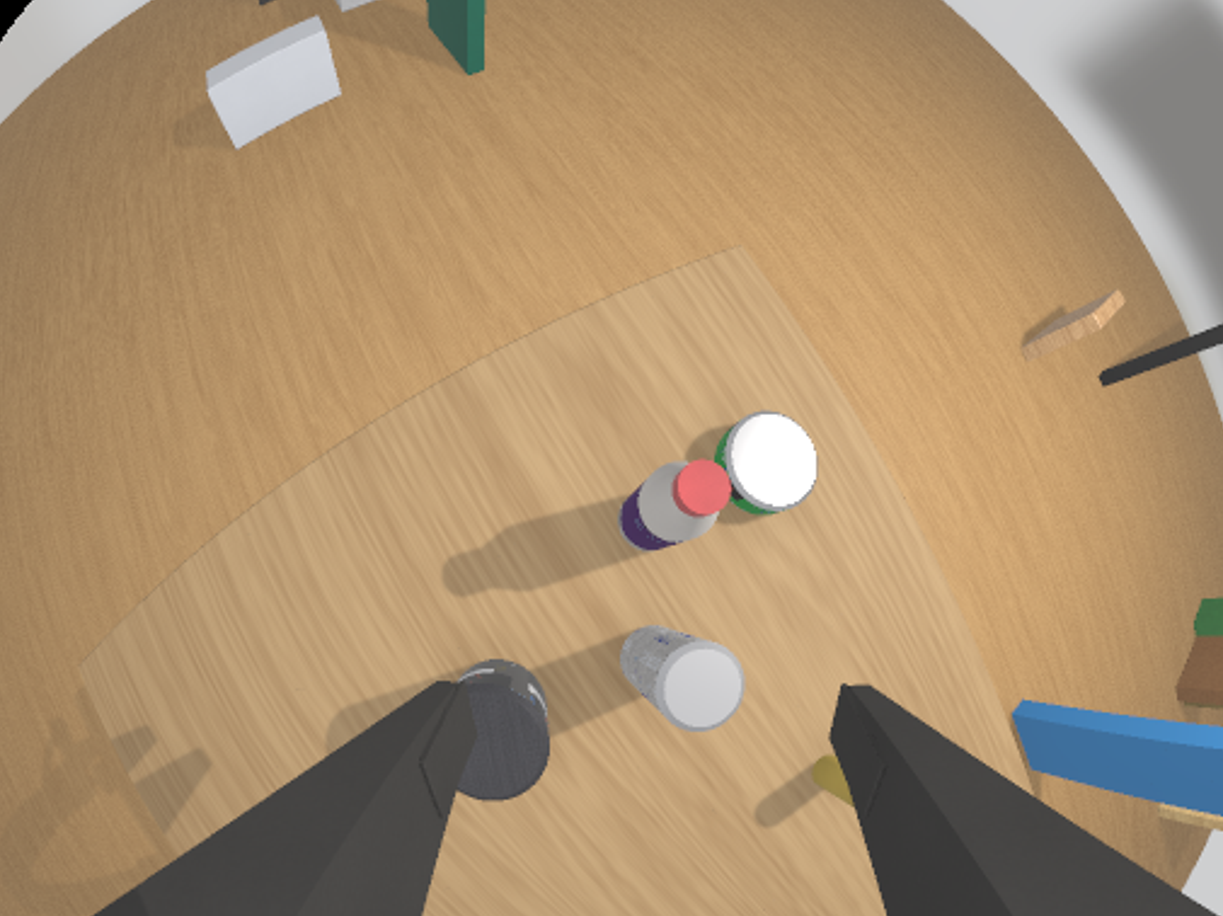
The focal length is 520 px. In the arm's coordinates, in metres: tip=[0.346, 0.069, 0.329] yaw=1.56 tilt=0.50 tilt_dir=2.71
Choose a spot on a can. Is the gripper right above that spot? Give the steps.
Can: pixel (684, 677)
Where the gripper would land: (567, 618)
Gap right in the image ≈ 0.056 m
Gap up in the image ≈ -0.024 m
Image right, in the arm's axes = (cos(yaw), sin(yaw)) = (cos(1.56), sin(1.56)) = (0.011, 1.000)
Image up, in the arm's axes = (-sin(yaw), cos(yaw)) = (-1.000, 0.011)
Move = gap right · image right + gap up · image up = 0.056 · (0.011, 1.000) + (-0.024) · (-1.000, 0.011) = (0.025, 0.056) m
Goal = tip + move = (0.346, 0.069) + (0.025, 0.056) = (0.371, 0.125) m
Length of the move = √(0.025² + 0.056²) = 0.061 m
Lined up (within 0.02 m)? 0.061 ≥ 0.02, so no
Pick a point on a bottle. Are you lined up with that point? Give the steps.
Bottle: pixel (662, 505)
Where the gripper would land: (567, 618)
Gap right in the image ≈ 0.047 m
Gap up in the image ≈ 0.073 m
Image right, in the arm's axes = (cos(yaw), sin(yaw)) = (cos(1.56), sin(1.56)) = (0.011, 1.000)
Image up, in the arm's axes = (-sin(yaw), cos(yaw)) = (-1.000, 0.011)
Move = gap right · image right + gap up · image up = 0.047 · (0.011, 1.000) + 0.073 · (-1.000, 0.011) = (-0.072, 0.048) m
Goal = tip + move = (0.346, 0.069) + (-0.072, 0.048) = (0.274, 0.117) m
Length of the move = √((-0.072)² + 0.048²) = 0.087 m
Lined up (within 0.02 m)? 0.087 ≥ 0.02, so no
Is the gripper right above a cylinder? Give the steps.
Cylinder: pixel (831, 779)
Where the gripper would land: (567, 618)
Gap right in the image ≈ 0.219 m
Gap up in the image ≈ -0.145 m
Image right, in the arm's axes = (cos(yaw), sin(yaw)) = (cos(1.56), sin(1.56)) = (0.011, 1.000)
Image up, in the arm's axes = (-sin(yaw), cos(yaw)) = (-1.000, 0.011)
Move = gap right · image right + gap up · image up = 0.219 · (0.011, 1.000) + (-0.145) · (-1.000, 0.011) = (0.147, 0.217) m
Goal = tip + move = (0.346, 0.069) + (0.147, 0.217) = (0.493, 0.286) m
Length of the move = √(0.147² + 0.217²) = 0.262 m
Lined up (within 0.02 m)? 0.262 ≥ 0.02, so no
